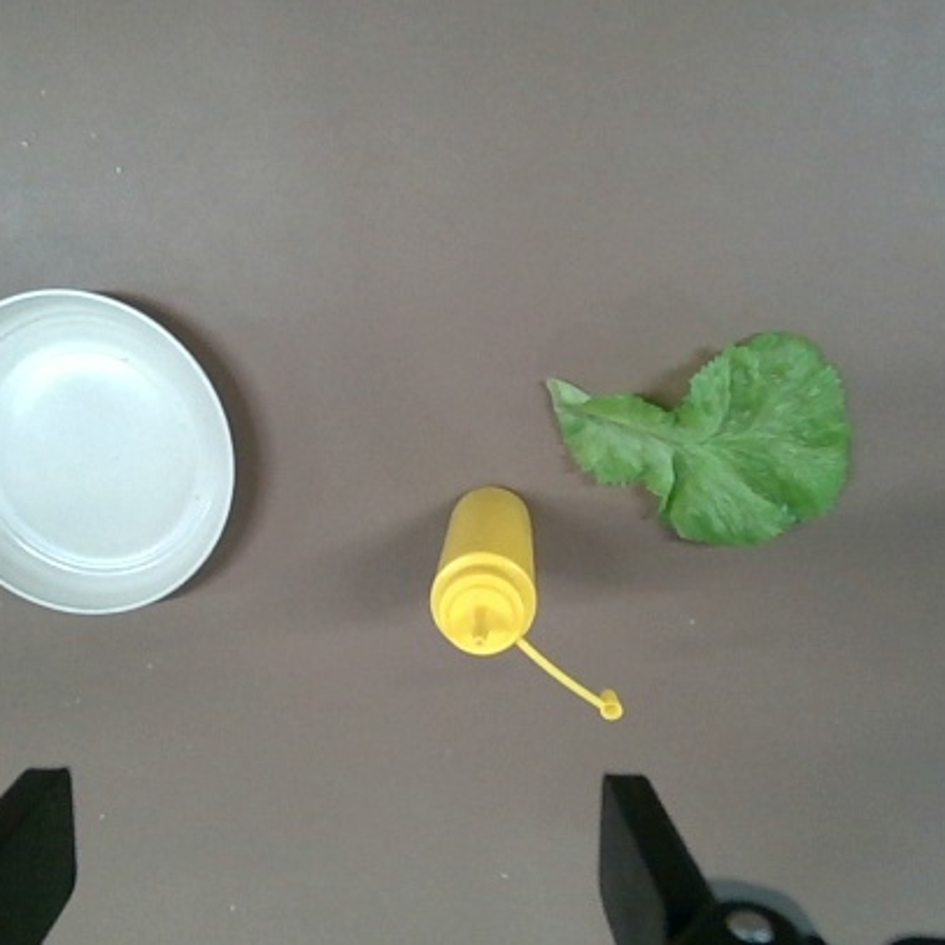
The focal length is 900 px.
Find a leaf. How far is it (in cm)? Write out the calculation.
Pixel: (748, 462)
Edge pixels: (591, 475), (846, 419)
Size in pixels = √((846 - 591)² + (475 - 419)²) = 261 px
Actual size ≈ 14.1 cm
Distance from the camera = focal length × actual size / size in pixels = 900 × 14.1 / 261 = 48.6 cm
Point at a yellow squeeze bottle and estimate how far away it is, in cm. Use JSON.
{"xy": [482, 597], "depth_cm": 39.1}
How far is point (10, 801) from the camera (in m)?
0.135
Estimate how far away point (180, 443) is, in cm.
54.2
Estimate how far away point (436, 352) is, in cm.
51.7
